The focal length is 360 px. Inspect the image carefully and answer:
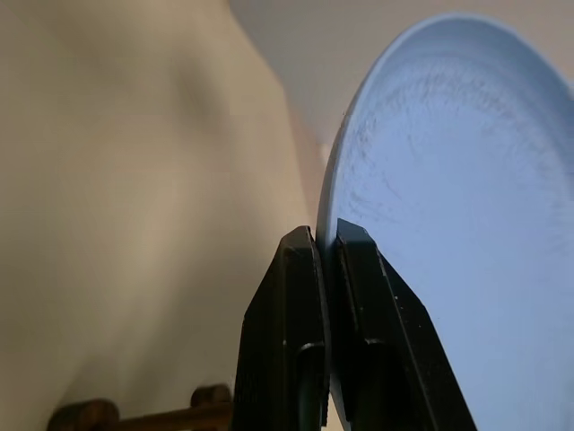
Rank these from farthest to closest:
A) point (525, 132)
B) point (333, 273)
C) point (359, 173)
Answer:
point (525, 132) → point (359, 173) → point (333, 273)

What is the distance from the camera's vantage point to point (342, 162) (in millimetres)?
87

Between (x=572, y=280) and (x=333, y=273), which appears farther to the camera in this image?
(x=572, y=280)

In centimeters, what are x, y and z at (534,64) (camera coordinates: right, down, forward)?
(10.8, -6.4, 15.0)

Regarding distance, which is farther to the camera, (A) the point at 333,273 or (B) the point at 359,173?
(B) the point at 359,173

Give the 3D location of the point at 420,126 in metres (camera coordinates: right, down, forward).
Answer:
(0.055, -0.035, 0.140)

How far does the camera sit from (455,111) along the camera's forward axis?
15.1 centimetres

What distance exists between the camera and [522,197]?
0.17 metres

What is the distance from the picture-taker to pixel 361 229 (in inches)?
3.28

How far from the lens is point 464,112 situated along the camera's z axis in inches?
6.07

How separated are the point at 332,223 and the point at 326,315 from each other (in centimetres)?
2.3

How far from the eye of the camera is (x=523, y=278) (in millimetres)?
159

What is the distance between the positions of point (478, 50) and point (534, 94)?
39 millimetres

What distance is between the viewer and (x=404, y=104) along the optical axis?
134mm

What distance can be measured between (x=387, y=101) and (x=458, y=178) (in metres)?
0.05

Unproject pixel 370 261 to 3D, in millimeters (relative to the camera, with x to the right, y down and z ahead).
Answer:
(18, 10, 72)

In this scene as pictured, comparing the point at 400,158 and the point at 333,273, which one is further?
the point at 400,158

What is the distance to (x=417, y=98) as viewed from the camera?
13.8 cm

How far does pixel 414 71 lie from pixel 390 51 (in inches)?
1.16

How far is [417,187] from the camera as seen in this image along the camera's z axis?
13.6 cm

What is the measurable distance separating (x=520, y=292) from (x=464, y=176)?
58 millimetres

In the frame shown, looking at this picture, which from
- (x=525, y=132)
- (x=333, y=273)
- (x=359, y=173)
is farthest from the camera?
(x=525, y=132)

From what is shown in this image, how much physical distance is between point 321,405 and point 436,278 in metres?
0.09
